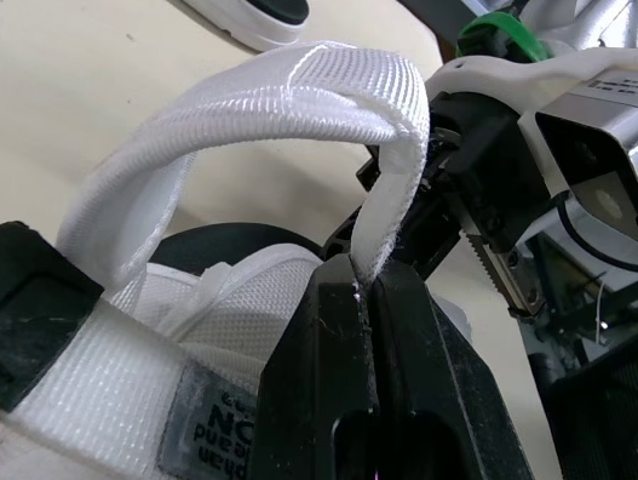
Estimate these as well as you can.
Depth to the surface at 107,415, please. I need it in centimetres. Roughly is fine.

6 centimetres.

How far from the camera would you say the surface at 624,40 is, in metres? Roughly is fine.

0.18 metres.

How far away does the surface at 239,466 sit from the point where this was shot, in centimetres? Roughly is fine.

7 centimetres.

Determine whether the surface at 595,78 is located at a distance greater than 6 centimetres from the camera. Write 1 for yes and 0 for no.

1

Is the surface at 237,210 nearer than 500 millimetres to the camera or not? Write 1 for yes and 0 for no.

1

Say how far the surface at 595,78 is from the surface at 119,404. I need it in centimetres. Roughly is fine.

14 centimetres.

